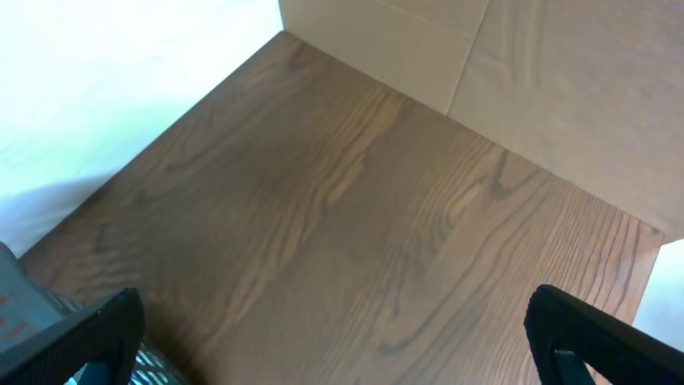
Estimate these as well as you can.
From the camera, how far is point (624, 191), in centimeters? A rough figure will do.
approx. 53 cm
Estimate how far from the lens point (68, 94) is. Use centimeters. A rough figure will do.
approx. 49 cm
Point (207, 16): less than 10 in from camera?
no
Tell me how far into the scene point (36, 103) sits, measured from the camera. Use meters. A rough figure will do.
approx. 0.46 m
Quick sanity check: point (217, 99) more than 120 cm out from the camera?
no
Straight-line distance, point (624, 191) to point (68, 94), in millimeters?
approx. 832 mm
